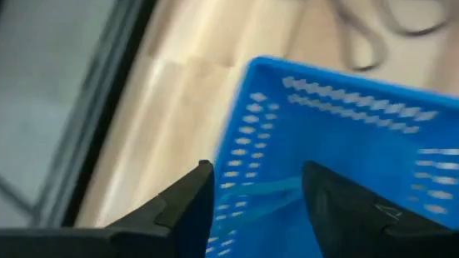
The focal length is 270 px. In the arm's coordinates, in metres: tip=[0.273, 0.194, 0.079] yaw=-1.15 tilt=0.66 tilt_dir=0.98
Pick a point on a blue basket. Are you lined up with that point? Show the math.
Blue basket: at (396, 136)
Where the gripper would land, going straight down: (296, 174)
Gap right in the image ≈ 0.063 m
Gap up in the image ≈ 0.022 m
Image right, in the arm's axes = (cos(yaw), sin(yaw)) = (cos(-1.15), sin(-1.15)) = (0.408, -0.913)
Image up, in the arm's axes = (-sin(yaw), cos(yaw)) = (0.913, 0.408)
Move = gap right × image right + gap up × image up = 0.063 × (0.408, -0.913) + 0.022 × (0.913, 0.408) = (0.046, -0.049) m
New position = tip + move = (0.273, 0.194) + (0.046, -0.049) = (0.319, 0.145) m
Distance to move = √(0.046² + (-0.049)²) = 0.067 m
Lined up (within 0.02 m)? 0.067 ≥ 0.02, so no
